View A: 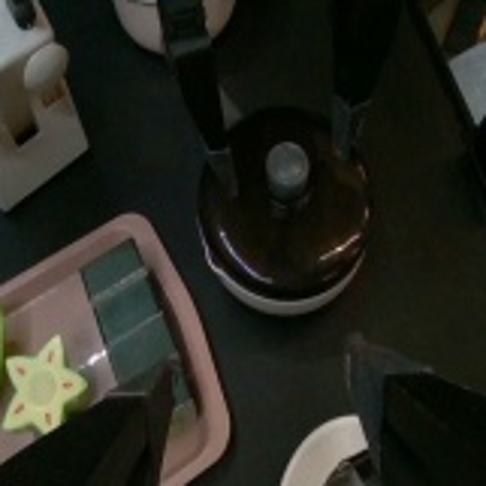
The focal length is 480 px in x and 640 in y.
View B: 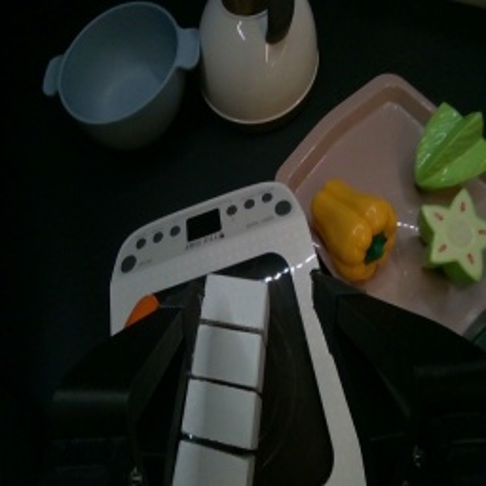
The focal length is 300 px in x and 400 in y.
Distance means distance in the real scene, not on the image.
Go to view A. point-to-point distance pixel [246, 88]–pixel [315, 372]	0.193 meters
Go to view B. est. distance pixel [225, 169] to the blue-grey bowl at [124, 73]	0.164 meters
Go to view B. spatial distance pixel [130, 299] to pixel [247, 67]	0.189 meters
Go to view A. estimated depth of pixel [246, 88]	0.406 meters
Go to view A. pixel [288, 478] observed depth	0.267 meters
